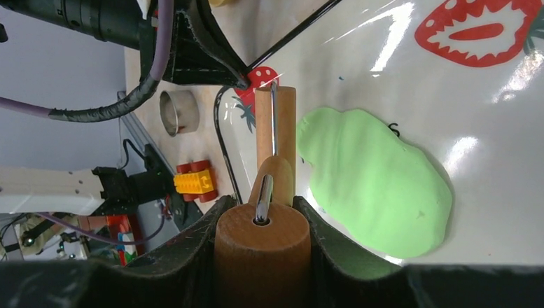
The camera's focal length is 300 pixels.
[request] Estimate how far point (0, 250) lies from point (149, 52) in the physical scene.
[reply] 687mm
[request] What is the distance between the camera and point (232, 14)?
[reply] 342mm
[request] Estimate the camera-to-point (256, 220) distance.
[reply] 96mm
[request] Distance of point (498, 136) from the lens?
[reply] 171mm
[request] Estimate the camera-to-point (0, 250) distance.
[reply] 637mm
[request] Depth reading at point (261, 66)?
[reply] 315mm
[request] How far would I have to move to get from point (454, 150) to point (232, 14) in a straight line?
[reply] 269mm
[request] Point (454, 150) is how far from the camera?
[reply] 190mm
